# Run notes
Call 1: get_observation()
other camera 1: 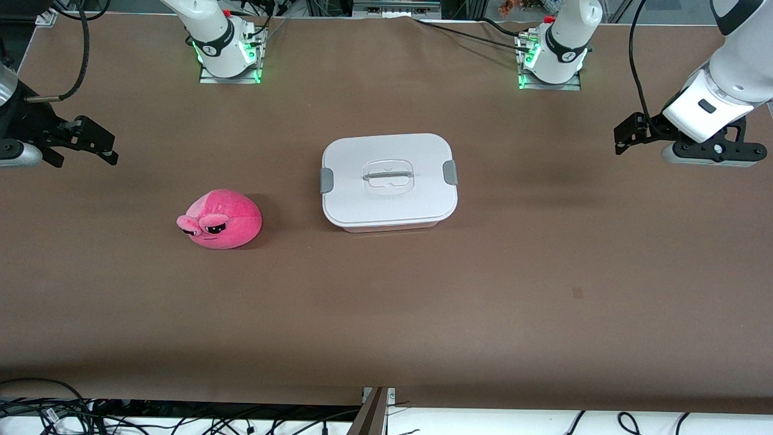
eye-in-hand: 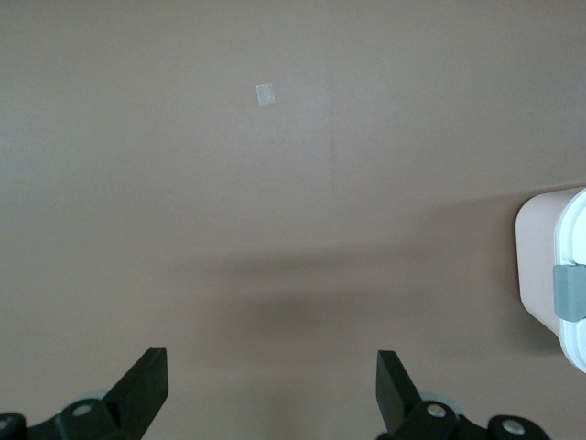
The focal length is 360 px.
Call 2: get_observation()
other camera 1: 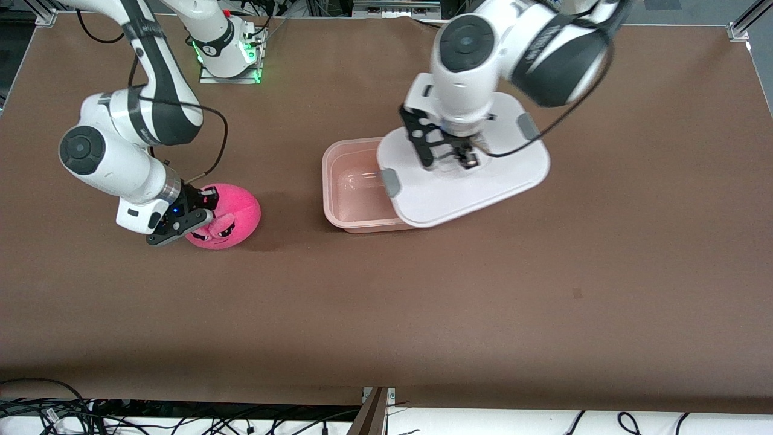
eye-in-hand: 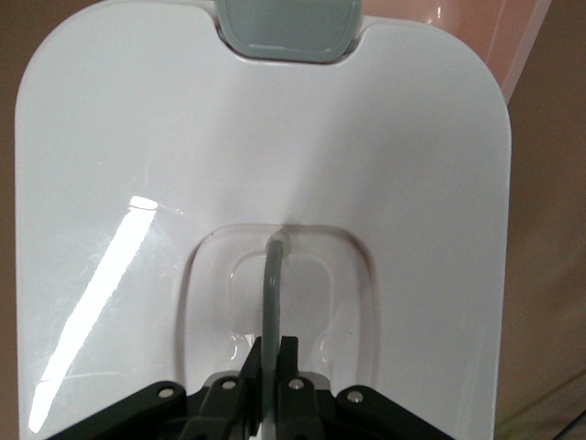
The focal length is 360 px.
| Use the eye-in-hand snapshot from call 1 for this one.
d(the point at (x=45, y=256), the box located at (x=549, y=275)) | 72 cm |
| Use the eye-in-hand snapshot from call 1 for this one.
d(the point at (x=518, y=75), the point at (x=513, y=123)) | 6 cm |
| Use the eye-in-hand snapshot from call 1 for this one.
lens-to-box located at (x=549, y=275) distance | 42 cm |
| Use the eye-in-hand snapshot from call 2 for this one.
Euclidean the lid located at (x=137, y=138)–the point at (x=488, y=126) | 16 cm |
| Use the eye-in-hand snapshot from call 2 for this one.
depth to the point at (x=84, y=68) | 15 cm |
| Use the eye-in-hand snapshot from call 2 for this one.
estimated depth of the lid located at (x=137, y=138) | 16 cm |
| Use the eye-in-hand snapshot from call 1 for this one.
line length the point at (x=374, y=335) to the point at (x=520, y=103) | 40 cm |
